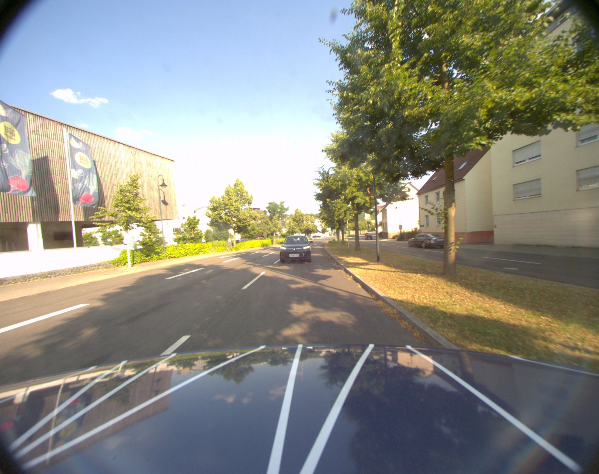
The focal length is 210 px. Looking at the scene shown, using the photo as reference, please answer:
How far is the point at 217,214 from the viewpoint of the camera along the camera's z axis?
2385 centimetres

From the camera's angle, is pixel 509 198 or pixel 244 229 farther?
pixel 244 229

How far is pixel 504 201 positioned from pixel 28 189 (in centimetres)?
3041

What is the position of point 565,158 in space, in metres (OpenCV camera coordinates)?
(16.65, -5.06, 13.20)

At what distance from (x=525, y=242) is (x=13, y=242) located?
121 ft

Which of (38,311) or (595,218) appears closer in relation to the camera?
(38,311)

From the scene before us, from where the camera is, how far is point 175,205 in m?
19.4

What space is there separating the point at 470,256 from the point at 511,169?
917 cm

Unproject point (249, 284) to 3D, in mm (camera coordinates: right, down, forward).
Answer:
(-1793, 1600, 7420)

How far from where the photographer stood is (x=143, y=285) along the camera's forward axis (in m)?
8.01

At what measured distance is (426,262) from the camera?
10.8 metres

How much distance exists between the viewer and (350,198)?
1373cm

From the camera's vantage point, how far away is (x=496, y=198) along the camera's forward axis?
18.1 m

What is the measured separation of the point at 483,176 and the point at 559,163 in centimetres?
794

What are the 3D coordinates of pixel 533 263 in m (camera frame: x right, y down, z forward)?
(10.86, 1.15, 9.80)

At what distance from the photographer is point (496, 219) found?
1821cm

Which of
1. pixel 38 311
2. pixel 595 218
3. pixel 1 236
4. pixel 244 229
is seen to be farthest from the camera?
pixel 244 229

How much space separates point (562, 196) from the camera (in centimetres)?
1351

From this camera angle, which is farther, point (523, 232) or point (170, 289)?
point (523, 232)

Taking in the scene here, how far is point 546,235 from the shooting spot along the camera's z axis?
47.6 ft

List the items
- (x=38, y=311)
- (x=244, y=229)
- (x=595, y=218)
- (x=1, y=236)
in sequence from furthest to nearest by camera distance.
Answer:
1. (x=244, y=229)
2. (x=1, y=236)
3. (x=595, y=218)
4. (x=38, y=311)

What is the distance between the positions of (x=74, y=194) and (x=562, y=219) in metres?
29.6

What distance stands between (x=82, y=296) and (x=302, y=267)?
27.0ft
